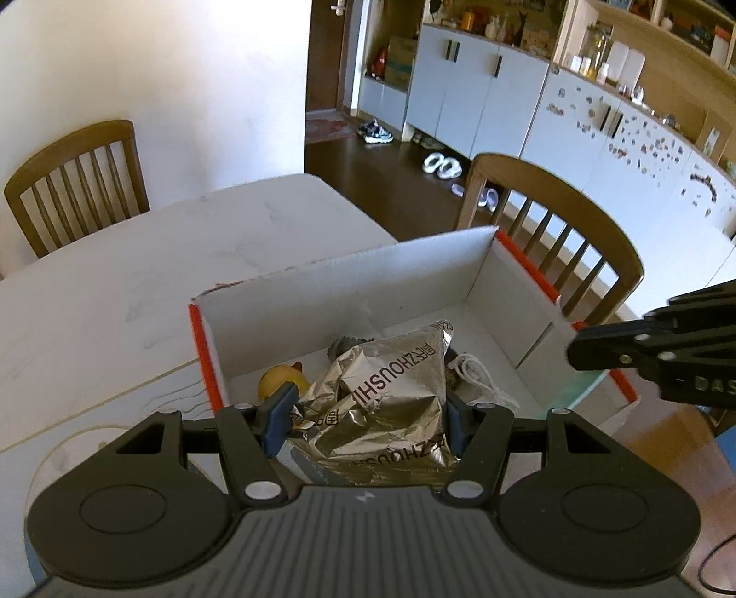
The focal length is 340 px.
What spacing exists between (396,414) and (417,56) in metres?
2.510

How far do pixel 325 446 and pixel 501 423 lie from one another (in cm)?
6.1

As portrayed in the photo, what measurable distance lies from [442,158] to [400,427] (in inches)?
90.23

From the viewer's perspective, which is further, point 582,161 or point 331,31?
point 331,31

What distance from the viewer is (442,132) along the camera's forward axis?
2.065m

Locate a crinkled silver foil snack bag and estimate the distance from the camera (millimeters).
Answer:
(391, 391), 118 millimeters

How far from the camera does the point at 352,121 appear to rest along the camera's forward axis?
103.04 inches

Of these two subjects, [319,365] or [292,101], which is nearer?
[319,365]

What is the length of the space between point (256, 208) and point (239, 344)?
266 mm

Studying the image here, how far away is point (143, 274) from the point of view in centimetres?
35.8

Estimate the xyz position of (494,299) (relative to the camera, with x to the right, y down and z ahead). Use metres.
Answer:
(0.131, -0.006, 0.334)

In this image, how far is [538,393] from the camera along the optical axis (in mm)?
303

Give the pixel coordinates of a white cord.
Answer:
(479, 375)

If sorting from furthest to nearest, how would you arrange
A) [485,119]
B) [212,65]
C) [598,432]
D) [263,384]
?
[485,119] → [212,65] → [263,384] → [598,432]

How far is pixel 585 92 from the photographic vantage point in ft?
3.793

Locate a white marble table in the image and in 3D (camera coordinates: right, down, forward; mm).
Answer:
(138, 285), at (-271, -24, 348)

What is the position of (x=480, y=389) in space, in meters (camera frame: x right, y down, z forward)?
(0.094, 0.069, 0.267)

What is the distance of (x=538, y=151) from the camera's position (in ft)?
5.055

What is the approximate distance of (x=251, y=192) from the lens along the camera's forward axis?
0.485m

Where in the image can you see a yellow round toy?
(282, 380)

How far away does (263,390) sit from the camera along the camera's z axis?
0.249 m
